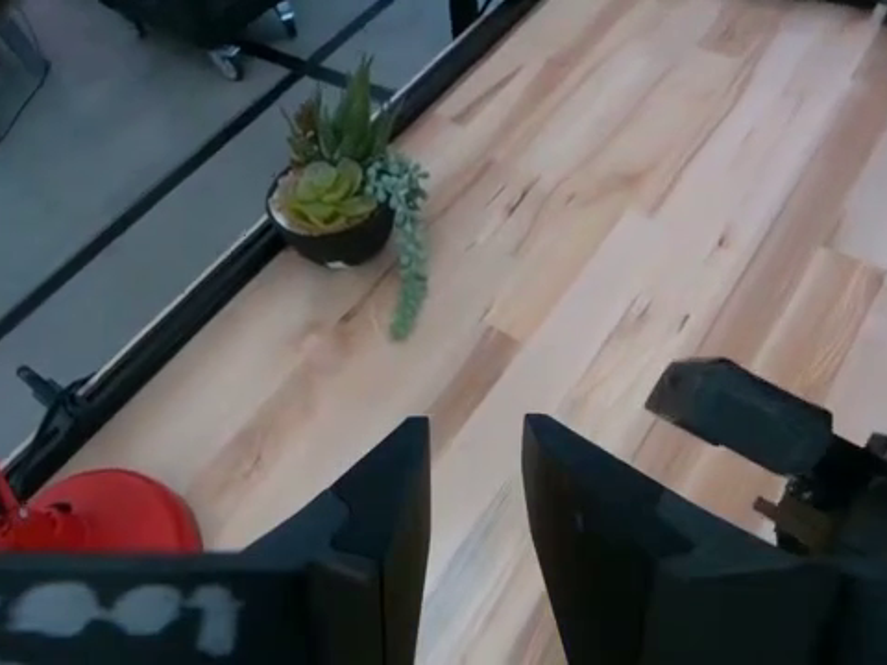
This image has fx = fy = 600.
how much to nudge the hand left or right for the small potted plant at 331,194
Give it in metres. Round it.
left by 0.08 metres
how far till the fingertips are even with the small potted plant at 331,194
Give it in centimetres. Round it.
roughly 34 centimetres
